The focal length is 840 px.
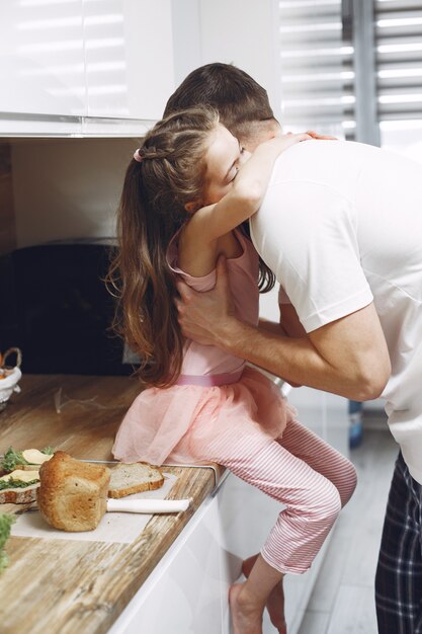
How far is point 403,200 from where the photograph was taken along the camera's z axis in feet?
4.26

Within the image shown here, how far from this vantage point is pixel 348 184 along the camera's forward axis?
1.26 metres

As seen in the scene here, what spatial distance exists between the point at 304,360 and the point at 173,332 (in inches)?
11.2

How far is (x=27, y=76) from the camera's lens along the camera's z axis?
1.17 metres

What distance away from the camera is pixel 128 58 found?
61.0 inches

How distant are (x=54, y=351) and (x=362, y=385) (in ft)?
3.09

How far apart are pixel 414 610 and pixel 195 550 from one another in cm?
64

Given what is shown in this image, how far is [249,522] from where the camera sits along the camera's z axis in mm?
1637

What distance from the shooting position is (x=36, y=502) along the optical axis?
1.24 metres

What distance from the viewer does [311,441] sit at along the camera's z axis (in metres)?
1.67

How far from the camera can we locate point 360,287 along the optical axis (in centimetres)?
123

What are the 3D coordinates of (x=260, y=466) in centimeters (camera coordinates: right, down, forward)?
(8, 25, 141)

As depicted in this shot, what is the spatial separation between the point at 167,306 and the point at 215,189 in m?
0.23

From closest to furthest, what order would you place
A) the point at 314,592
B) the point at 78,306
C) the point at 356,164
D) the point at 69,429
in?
the point at 356,164 < the point at 69,429 < the point at 78,306 < the point at 314,592

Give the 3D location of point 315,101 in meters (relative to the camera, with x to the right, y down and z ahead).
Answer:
(0.30, -0.63, 2.45)

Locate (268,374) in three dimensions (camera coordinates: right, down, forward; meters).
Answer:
(0.13, 0.13, 1.92)

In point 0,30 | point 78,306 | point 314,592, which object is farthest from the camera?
point 314,592

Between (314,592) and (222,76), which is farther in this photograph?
(314,592)

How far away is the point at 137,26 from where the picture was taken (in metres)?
1.59

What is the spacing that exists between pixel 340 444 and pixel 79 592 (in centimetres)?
187

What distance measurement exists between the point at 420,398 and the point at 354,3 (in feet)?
8.44

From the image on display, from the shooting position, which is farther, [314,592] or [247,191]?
[314,592]
